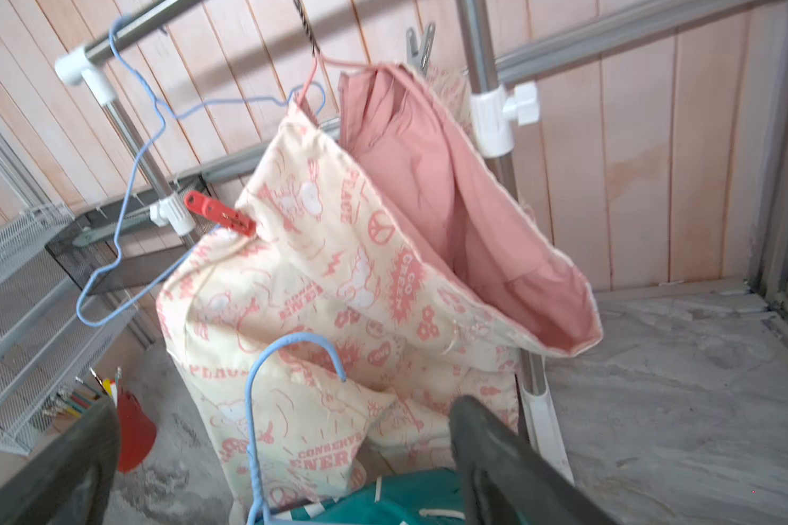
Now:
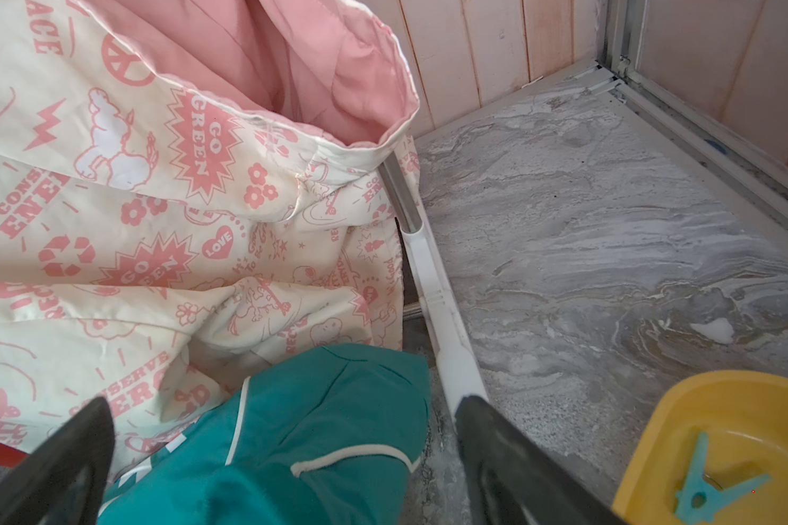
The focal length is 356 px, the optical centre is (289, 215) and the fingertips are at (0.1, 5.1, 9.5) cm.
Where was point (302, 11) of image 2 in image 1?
[510, 236]
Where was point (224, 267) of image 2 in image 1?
[376, 373]
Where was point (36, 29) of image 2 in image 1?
[343, 207]
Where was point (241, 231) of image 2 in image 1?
[396, 349]
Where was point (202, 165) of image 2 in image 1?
[399, 302]
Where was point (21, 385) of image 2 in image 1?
[281, 424]
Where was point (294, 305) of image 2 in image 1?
[426, 425]
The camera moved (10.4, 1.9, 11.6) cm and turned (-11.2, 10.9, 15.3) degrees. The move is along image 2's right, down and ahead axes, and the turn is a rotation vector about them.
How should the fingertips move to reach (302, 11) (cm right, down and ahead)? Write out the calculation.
Match in image 1: (510, 236)
Lens distortion: small
Without the rotation = (510, 236) rotated by (11.2, -10.9, -15.3) degrees = (418, 121)
Parallax in x = 418 - 302 = 116 px
Pixels from centre = 418 - 289 = 129 px
Depth = (focal length × move right - pixels from centre × move ahead) / parallax = (356 × 10.4 - 129 × 11.6) / 116 = (3702.4 - 1496.4) / 116 = 2206 / 116 = 19.0 cm
Right of the camera ≈ 0.7 cm
Down from the camera ≈ -10.1 cm
From the fingertips = (right, down, depth) - fingertips = (0.7, -10.1, 19.0) - (0.1, 5.1, 9.5) = (0.6, -15.2, 9.5) cm
Would closing now pinch that exact spot? no
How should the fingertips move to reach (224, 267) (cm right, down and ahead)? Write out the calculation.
Match in image 1: (376, 373)
Lens distortion: small
Without the rotation = (376, 373) rotated by (11.2, -10.9, -15.3) degrees = (330, 275)
Parallax in x = 330 - 224 = 106 px
Pixels from centre = 330 - 289 = 41 px
Depth = (focal length × move right - pixels from centre × move ahead) / parallax = (356 × 10.4 - 41 × 11.6) / 106 = (3702.4 - 475.6) / 106 = 3226.8 / 106 = 30.4 cm
Right of the camera ≈ -5.6 cm
Down from the camera ≈ 4.1 cm
From the fingertips = (right, down, depth) - fingertips = (-5.6, 4.1, 30.4) - (0.1, 5.1, 9.5) = (-5.7, -1.0, 20.9) cm
Would closing now pinch that exact spot? no
